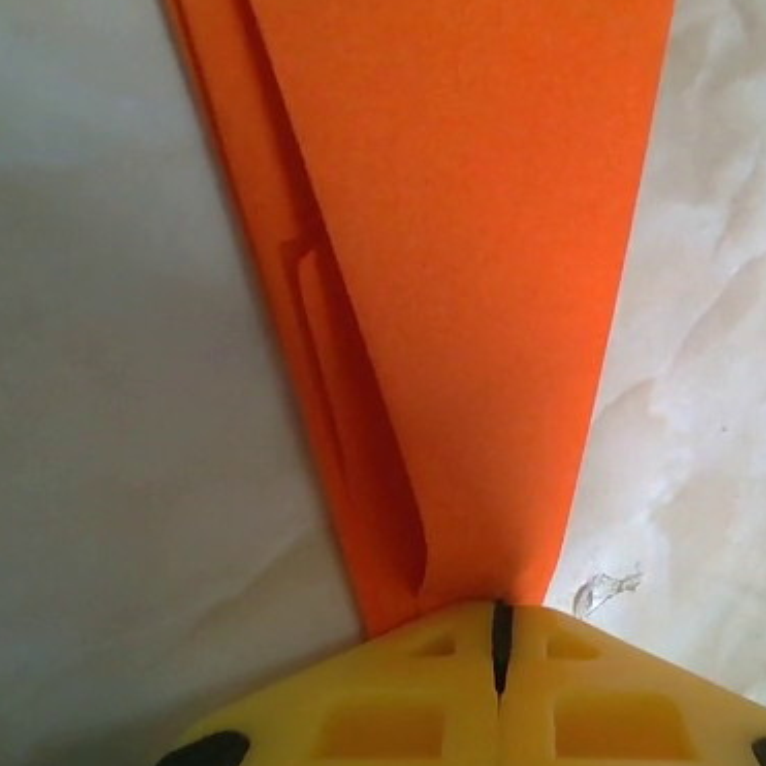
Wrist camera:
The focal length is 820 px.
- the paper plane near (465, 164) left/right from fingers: 3 millimetres to the left
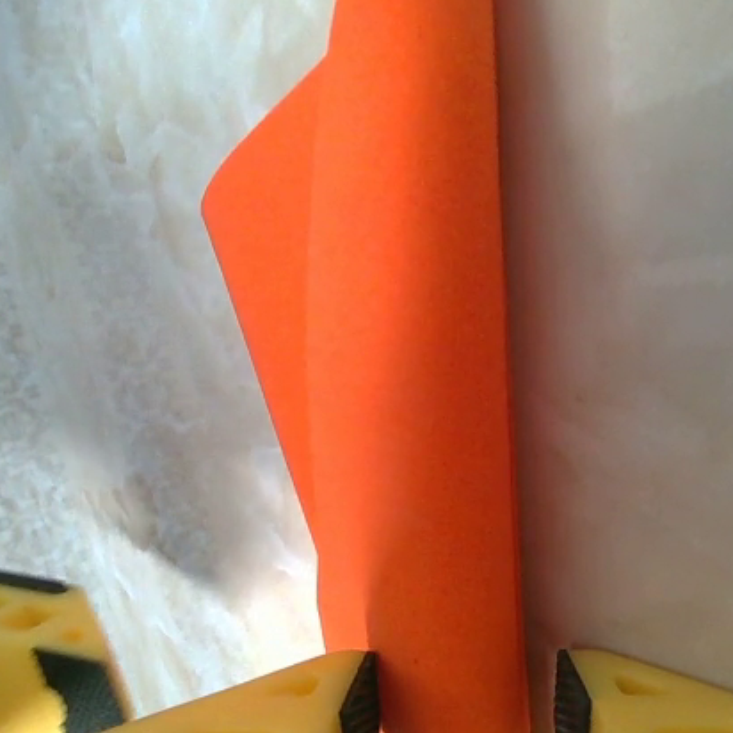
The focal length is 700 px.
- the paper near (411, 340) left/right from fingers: 6 millimetres to the left
